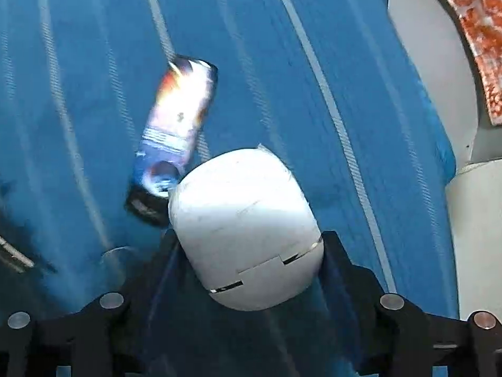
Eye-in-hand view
Q: From the camera, how far is the white rounded case?
a: 0.06 m b: 0.17 m c: 0.10 m d: 0.28 m
A: c
Q: How much is the width of the white rounded case?
a: 0.04 m b: 0.03 m
A: a
